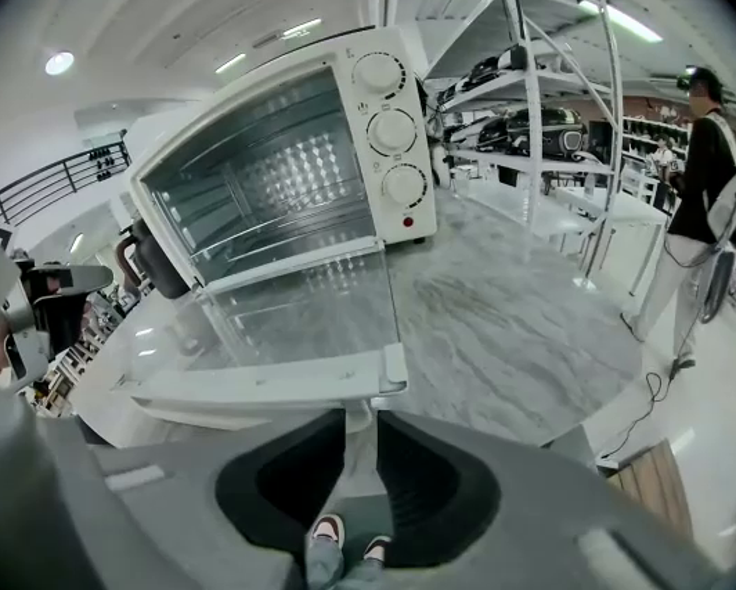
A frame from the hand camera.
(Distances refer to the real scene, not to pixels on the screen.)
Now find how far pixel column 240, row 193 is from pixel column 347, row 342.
About 48.0 centimetres, straight-line.
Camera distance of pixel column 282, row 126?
30.3 centimetres or so.
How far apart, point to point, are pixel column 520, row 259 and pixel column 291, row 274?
~32.2 centimetres
